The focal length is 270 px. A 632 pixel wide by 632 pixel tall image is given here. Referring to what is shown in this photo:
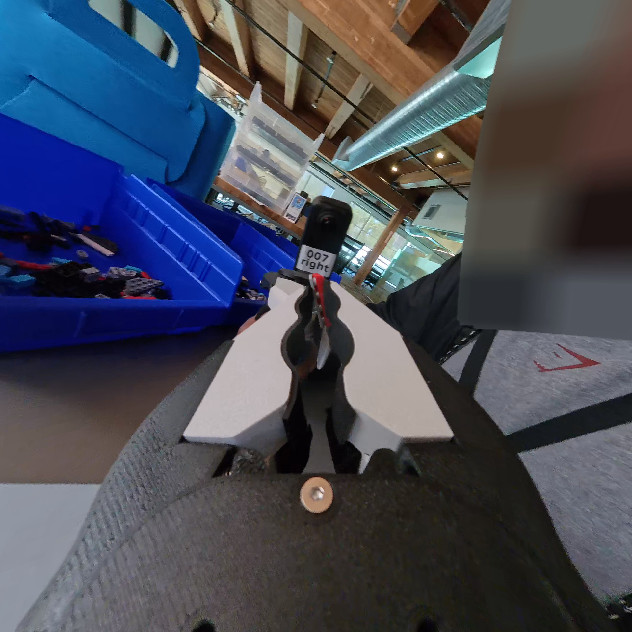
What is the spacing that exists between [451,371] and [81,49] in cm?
67.4

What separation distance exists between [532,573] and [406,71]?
13.969 ft

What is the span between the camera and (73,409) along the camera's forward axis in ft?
0.57

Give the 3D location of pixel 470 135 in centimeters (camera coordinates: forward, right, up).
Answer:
(333.5, 194.4, 227.5)

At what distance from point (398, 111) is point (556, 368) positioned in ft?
12.45

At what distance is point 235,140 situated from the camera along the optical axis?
4.772 feet

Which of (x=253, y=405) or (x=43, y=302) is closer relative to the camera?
(x=253, y=405)

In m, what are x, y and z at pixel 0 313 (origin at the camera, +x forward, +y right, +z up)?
(0.150, -0.178, 0.002)

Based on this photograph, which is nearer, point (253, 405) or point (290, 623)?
point (290, 623)

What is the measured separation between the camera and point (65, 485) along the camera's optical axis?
0.14 m

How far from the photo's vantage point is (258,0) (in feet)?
12.56

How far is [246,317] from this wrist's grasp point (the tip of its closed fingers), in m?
0.24

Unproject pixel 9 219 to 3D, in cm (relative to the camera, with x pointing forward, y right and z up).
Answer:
(30.6, -35.4, 11.1)

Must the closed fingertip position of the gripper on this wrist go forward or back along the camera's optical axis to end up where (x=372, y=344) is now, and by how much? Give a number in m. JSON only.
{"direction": "back", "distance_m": 0.060}

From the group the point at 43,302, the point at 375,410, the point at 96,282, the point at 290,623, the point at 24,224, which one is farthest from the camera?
the point at 24,224

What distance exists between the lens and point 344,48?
299.8 centimetres

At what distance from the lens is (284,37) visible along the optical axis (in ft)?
13.75

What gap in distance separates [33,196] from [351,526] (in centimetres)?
49.6

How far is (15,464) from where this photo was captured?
0.14 meters

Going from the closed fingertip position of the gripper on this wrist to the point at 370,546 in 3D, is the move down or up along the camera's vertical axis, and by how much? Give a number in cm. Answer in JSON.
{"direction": "down", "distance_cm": 5.4}

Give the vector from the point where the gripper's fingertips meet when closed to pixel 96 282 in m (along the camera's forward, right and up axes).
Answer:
(0.131, -0.235, 0.019)

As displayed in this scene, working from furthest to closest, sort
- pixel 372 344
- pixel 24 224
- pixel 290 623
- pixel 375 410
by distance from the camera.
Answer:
pixel 24 224 > pixel 372 344 > pixel 375 410 > pixel 290 623

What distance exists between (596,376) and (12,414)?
1.325 ft

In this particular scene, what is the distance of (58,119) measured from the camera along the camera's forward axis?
1.314 ft

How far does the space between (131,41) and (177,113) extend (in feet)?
0.30

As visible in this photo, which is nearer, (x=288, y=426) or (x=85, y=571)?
(x=85, y=571)

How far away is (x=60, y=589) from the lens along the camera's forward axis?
0.140ft
